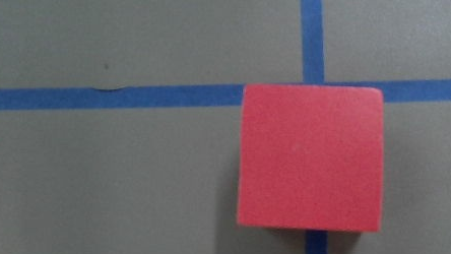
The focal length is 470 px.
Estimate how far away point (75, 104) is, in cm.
22.0
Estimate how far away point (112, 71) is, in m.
0.22
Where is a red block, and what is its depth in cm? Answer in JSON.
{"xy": [312, 138], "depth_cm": 16.6}
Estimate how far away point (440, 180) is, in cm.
21.1
